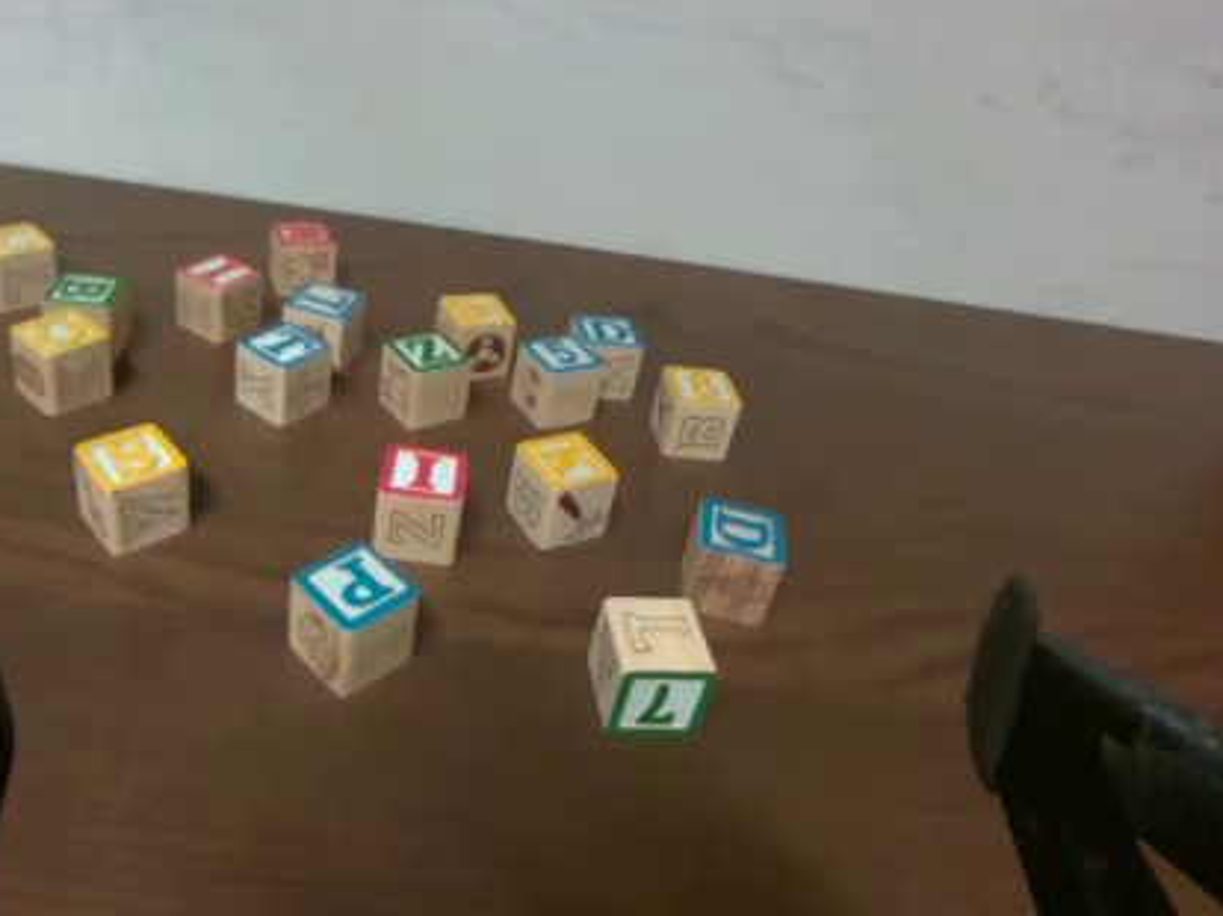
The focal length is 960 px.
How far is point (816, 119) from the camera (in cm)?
57.7
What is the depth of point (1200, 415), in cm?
54.7
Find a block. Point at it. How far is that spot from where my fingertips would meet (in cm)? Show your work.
Where the fingertips would meet: pixel (481, 731), depth: about 9.5 cm
Block: pixel (353, 592), depth: about 29.3 cm
Forward = object depth - fingertip depth = 29.3 - 9.5 = 19.8 cm
Right of the fingertips: about -3.9 cm
Down from the fingertips: about 3.0 cm
Total distance = sqrt(forward^2 + right^2 + down^2) = sqrt(19.8^2 + (-3.9)^2 + 3.0^2) = 20.4 cm
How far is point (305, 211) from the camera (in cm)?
60.9
